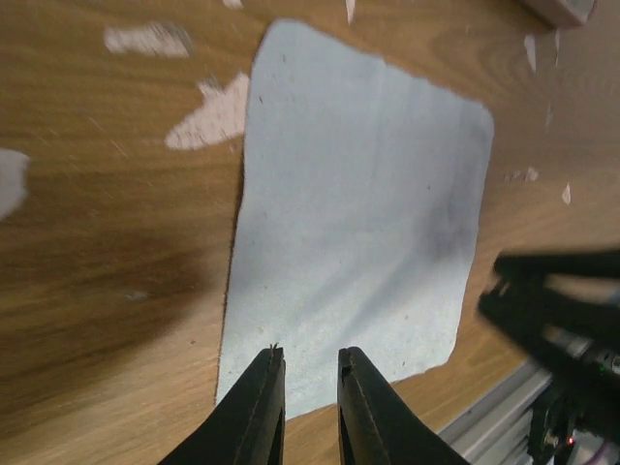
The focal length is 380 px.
[INFO] the light blue cloth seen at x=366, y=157 fingertip range: 8.2 cm
